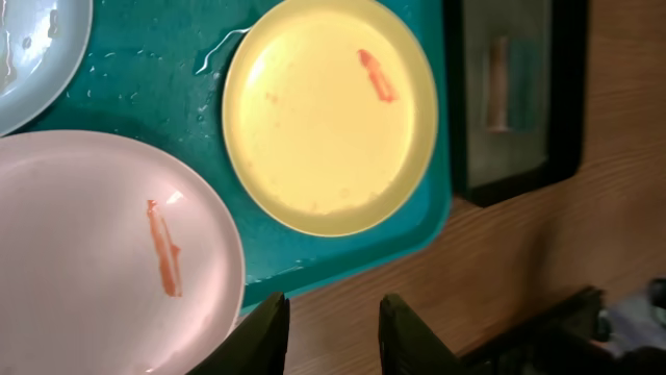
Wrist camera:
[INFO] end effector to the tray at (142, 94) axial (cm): 14.9
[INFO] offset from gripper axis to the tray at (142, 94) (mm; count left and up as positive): [123, 32]
